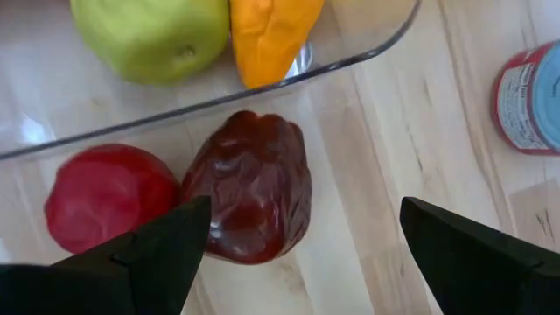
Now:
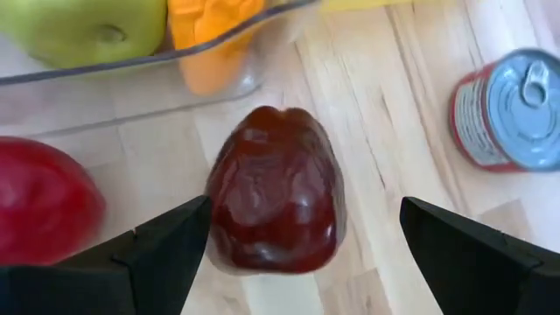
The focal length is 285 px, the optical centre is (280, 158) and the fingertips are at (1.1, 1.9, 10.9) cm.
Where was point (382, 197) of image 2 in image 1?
[420, 179]
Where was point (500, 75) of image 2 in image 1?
[552, 61]
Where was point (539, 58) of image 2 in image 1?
out of view
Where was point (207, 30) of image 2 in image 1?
[268, 45]
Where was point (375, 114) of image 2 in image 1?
[417, 99]
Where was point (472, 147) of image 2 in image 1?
[512, 132]
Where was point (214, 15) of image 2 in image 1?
[274, 32]
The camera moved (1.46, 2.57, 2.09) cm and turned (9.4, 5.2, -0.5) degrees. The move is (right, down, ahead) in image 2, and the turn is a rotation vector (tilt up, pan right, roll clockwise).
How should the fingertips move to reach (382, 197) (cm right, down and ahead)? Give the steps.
Match in image 1: (420, 179)
Lens distortion: small
Without the rotation = (420, 179) rotated by (-9.4, -5.2, 0.5) degrees = (392, 226)
Parallax in y = 226 - 197 = 29 px
Pixels from centre = 226 - 158 = 68 px
Depth = (focal length * move down - pixels from centre * move ahead) / parallax = (285 * 2.57 - 68 * 2.09) / 29 = (732.45 - 142.12) / 29 = 590.33 / 29 = 20.4 cm
Right of the camera = (x - centre x) * depth / focal length = (382 - 280) * 20.4 / 285 = 7.3 cm
Down from the camera = (y - centre y) * depth / focal length = (197 - 158) * 20.4 / 285 = 2.8 cm
Offset = (right, down, depth) - fingertips = (7.3, 2.8, 20.4) - (1.1, 1.9, 10.9) = (6.2, 0.9, 9.5) cm
Between the fingers? no
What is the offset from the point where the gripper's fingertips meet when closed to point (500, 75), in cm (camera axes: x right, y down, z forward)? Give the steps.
Match in image 1: (552, 61)
Lens distortion: small
Without the rotation = (552, 61) rotated by (-9.4, -5.2, 0.5) degrees = (498, 118)
Parallax in y = 118 - 75 = 43 px
Pixels from centre = 118 - 158 = -40 px
Depth = (focal length * move down - pixels from centre * move ahead) / parallax = (285 * 2.57 - (-40) * 2.09) / 43 = (732.45 - (-83.6)) / 43 = 816.05 / 43 = 19.0 cm
Right of the camera: about 14.9 cm
Down from the camera: about -5.6 cm
Offset = (right, down, depth) - fingertips = (14.9, -5.6, 19.0) - (1.1, 1.9, 10.9) = (13.8, -7.5, 8.1) cm
Between the fingers? no
